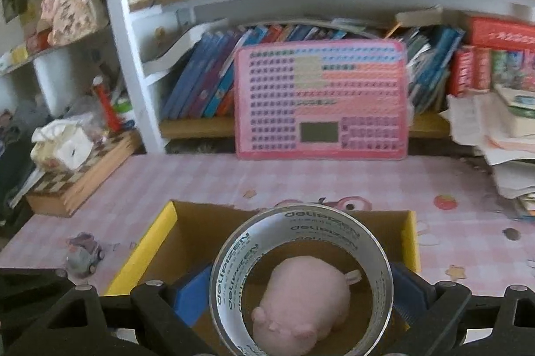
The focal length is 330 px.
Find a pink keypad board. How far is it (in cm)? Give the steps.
Pixel: (322, 99)
Opposite edges: (234, 102), (409, 99)
Span in pixels = sqrt((409 - 234)**2 + (102 - 99)**2) = 175 px
Actual span ~ 32.3 cm
Distance = focal length * actual span / span in pixels = 330 * 32.3 / 175 = 60.9 cm
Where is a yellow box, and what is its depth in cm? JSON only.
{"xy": [408, 244], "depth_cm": 25.6}
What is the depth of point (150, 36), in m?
0.639
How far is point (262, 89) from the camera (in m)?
0.588
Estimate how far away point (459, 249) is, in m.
0.382
